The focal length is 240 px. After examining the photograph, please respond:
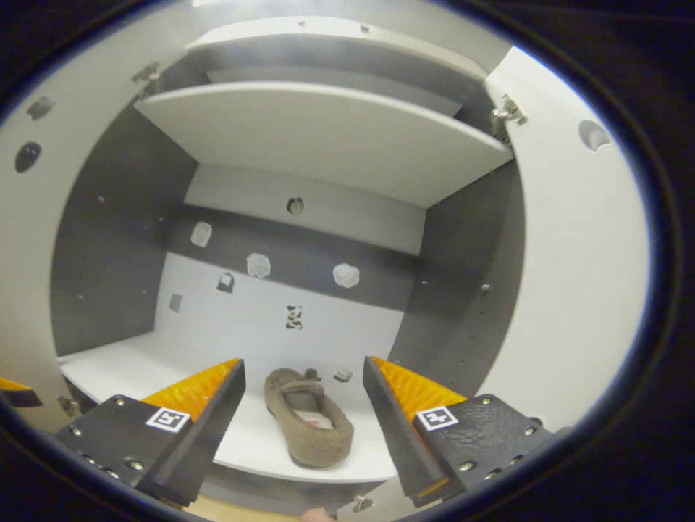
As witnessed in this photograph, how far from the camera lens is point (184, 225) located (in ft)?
1.234

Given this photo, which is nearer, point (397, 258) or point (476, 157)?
point (476, 157)

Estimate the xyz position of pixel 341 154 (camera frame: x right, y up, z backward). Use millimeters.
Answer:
(-3, 180, -315)

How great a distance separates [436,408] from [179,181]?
0.514 m

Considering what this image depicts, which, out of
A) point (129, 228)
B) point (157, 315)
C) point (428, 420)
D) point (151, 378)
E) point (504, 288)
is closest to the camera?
point (428, 420)

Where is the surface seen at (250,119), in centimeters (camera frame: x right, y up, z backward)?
(-11.9, 21.9, -23.7)

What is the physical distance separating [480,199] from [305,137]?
9.90 inches

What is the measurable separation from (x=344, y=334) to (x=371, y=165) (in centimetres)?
33.3

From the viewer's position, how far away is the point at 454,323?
25.3cm

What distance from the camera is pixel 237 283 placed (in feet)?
1.292

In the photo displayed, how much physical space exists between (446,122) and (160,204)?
465 millimetres

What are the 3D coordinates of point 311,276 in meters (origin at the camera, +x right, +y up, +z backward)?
(-0.064, -0.032, -0.412)

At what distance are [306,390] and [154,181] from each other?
1.451 feet

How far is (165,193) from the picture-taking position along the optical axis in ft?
1.026

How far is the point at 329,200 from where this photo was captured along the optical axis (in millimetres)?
426

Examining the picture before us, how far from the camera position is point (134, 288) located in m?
0.283

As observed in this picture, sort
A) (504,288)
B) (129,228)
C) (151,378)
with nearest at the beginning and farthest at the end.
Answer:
(504,288), (151,378), (129,228)

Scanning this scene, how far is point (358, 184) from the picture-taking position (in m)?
0.411

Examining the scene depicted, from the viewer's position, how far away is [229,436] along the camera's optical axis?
0.584 feet

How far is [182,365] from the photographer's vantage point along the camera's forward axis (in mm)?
298

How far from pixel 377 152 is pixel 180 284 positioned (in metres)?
0.450

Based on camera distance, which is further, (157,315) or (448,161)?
(157,315)

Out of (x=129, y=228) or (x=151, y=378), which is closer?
(x=151, y=378)
